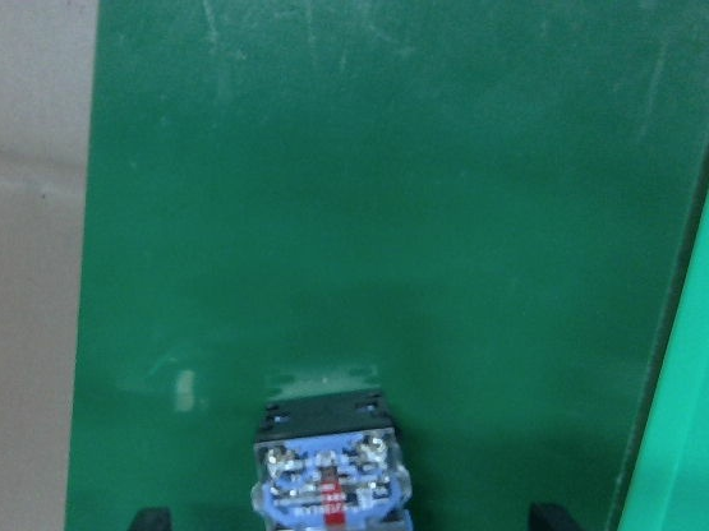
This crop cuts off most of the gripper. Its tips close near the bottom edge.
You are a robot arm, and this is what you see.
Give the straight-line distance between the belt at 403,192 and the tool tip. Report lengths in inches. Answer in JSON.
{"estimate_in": 3.5}
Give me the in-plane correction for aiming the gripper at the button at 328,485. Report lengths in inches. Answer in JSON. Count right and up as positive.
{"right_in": -0.2, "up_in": 0.7}
